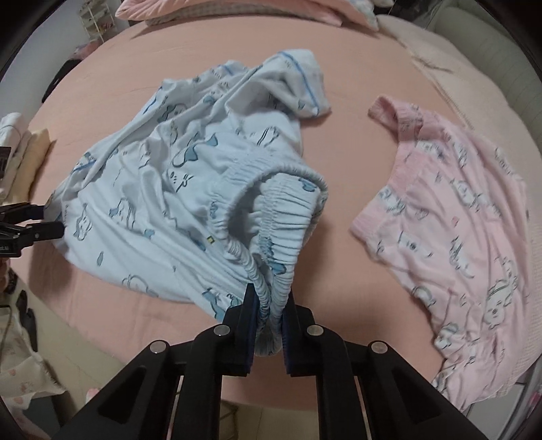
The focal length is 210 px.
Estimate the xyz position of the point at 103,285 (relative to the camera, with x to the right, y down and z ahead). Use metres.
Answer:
(-0.174, 0.050, 0.166)

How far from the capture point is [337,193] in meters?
0.204

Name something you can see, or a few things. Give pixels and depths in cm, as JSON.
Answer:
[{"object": "bed", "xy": [338, 142], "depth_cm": 22.5}, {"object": "blue shorts", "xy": [169, 189], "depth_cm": 17.4}]

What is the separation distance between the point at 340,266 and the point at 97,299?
251 millimetres

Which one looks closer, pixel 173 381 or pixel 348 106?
pixel 173 381

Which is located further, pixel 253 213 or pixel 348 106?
pixel 348 106

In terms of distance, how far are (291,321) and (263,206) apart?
0.059 metres

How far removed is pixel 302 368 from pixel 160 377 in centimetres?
5.5

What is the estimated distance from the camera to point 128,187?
0.179 metres

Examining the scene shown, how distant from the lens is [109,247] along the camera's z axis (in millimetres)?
171

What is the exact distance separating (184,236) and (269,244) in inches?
3.44

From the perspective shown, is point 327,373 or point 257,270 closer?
point 327,373

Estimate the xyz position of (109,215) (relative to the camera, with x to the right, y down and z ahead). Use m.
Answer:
(-0.169, -0.023, 0.176)

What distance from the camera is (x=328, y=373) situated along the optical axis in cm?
6.0

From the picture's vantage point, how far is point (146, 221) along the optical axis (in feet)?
0.553

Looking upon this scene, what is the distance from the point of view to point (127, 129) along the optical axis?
0.193 m

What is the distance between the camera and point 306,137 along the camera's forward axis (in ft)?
0.735

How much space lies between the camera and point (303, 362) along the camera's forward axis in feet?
0.232
